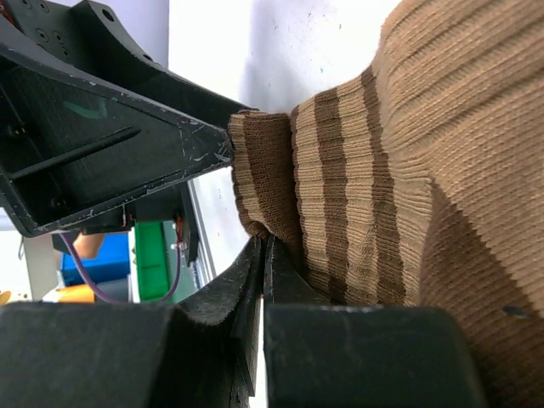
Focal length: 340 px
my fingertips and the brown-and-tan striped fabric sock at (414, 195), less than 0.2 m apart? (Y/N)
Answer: Y
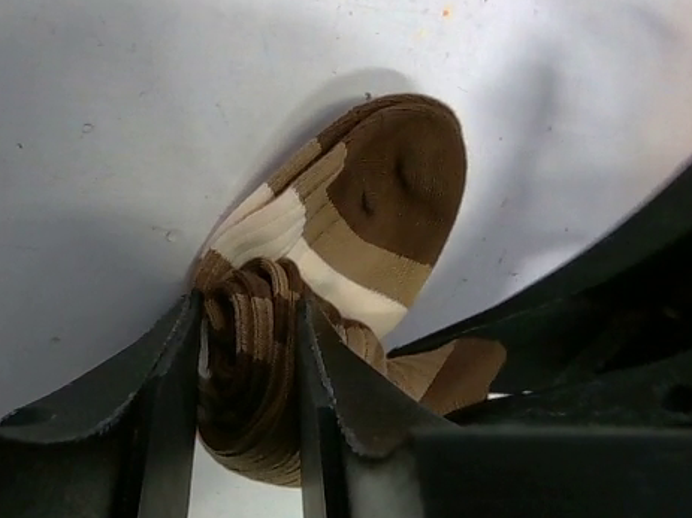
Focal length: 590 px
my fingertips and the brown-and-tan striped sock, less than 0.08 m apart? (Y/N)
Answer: Y
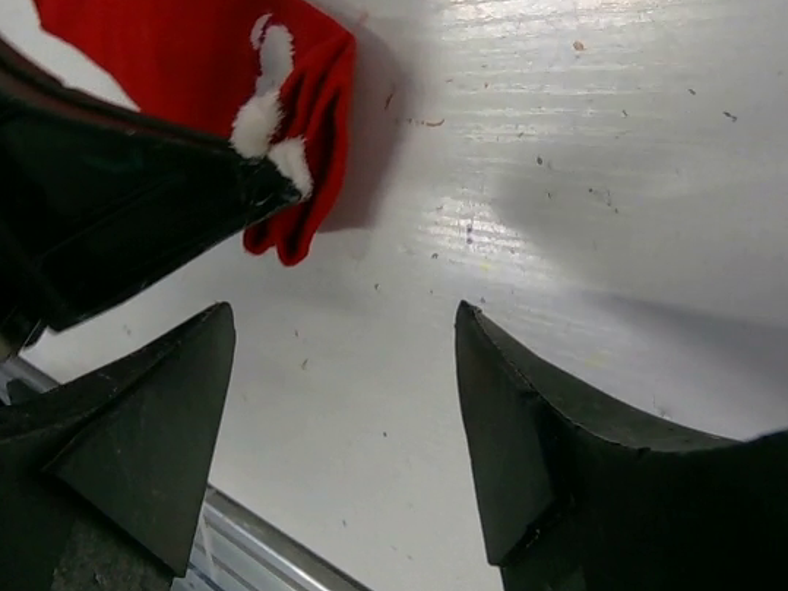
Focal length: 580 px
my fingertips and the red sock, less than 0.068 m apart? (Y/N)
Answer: N
